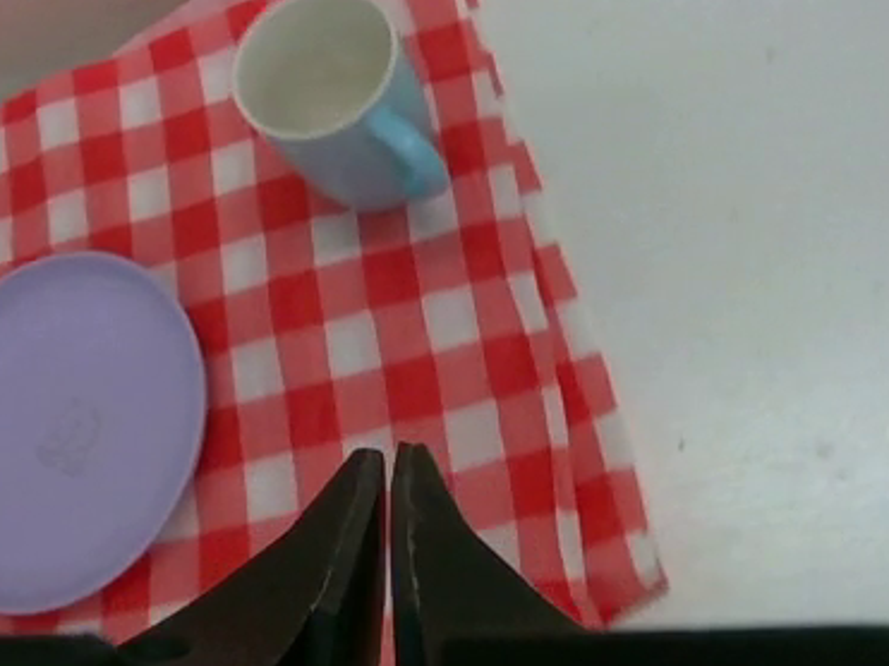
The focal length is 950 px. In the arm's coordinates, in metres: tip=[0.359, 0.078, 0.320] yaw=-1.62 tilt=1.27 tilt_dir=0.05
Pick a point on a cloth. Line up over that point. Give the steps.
Cloth: pixel (422, 324)
Where the gripper would land: (621, 625)
Gap right in the image ≈ -0.085 m
Gap up in the image ≈ 0.150 m
Image right, in the arm's axes = (cos(yaw), sin(yaw)) = (cos(-1.62), sin(-1.62)) = (-0.049, -0.999)
Image up, in the arm's axes = (-sin(yaw), cos(yaw)) = (0.999, -0.049)
Move = gap right × image right + gap up × image up = -0.085 × (-0.049, -0.999) + 0.150 × (0.999, -0.049) = (0.154, 0.078) m
Goal = tip + move = (0.359, 0.078) + (0.154, 0.078) = (0.513, 0.156) m
Length of the move = √(0.154² + 0.078²) = 0.173 m
Lined up before moving (within 0.02 m)? 0.173 ≥ 0.02, so no
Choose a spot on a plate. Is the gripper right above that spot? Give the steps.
Plate: pixel (49, 446)
Where the gripper would land: (621, 625)
Gap right in the image ≈ -0.302 m
Gap up in the image ≈ 0.106 m
Image right, in the arm's axes = (cos(yaw), sin(yaw)) = (cos(-1.62), sin(-1.62)) = (-0.049, -0.999)
Image up, in the arm's axes = (-sin(yaw), cos(yaw)) = (0.999, -0.049)
Move = gap right × image right + gap up × image up = -0.302 × (-0.049, -0.999) + 0.106 × (0.999, -0.049) = (0.121, 0.297) m
Goal = tip + move = (0.359, 0.078) + (0.121, 0.297) = (0.480, 0.375) m
Length of the move = √(0.121² + 0.297²) = 0.321 m
Lined up (within 0.02 m)? 0.321 ≥ 0.02, so no
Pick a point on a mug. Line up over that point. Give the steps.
Mug: pixel (327, 85)
Where the gripper would land: (621, 625)
Gap right in the image ≈ -0.111 m
Gap up in the image ≈ 0.252 m
Image right, in the arm's axes = (cos(yaw), sin(yaw)) = (cos(-1.62), sin(-1.62)) = (-0.049, -0.999)
Image up, in the arm's axes = (-sin(yaw), cos(yaw)) = (0.999, -0.049)
Move = gap right × image right + gap up × image up = -0.111 × (-0.049, -0.999) + 0.252 × (0.999, -0.049) = (0.257, 0.099) m
Goal = tip + move = (0.359, 0.078) + (0.257, 0.099) = (0.616, 0.177) m
Length of the move = √(0.257² + 0.099²) = 0.275 m
Lined up before moving (within 0.02 m)? 0.275 ≥ 0.02, so no
